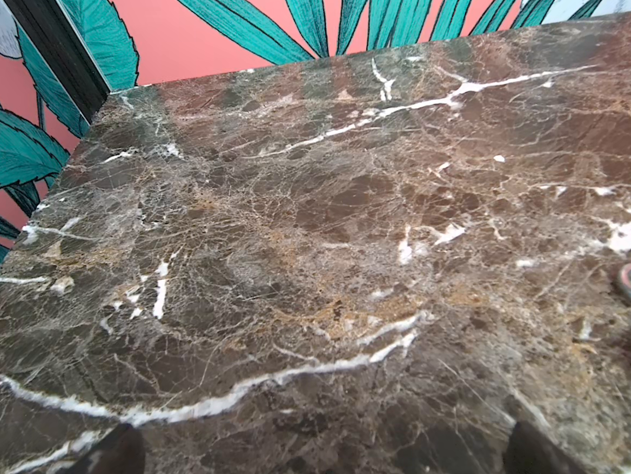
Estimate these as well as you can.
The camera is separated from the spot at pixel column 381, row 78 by 329 millimeters.
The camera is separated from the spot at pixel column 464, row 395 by 160 millimeters.
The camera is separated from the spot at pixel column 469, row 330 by 178 millimeters.
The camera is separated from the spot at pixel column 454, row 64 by 323 millimeters.
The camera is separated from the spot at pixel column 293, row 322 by 196 millimeters.
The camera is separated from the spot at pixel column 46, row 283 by 244 millimeters.
